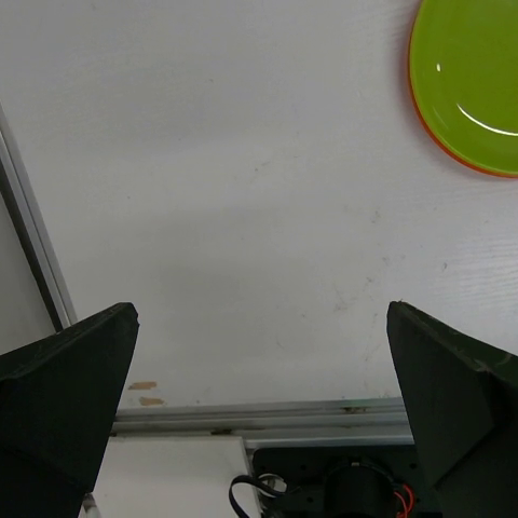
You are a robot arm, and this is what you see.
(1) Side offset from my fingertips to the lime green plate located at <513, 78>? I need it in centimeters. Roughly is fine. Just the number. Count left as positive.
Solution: -16
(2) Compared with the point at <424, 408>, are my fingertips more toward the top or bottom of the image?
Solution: top
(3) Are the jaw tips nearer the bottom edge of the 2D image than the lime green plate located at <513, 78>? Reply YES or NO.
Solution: YES
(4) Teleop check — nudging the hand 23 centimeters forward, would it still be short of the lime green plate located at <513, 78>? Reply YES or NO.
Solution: NO
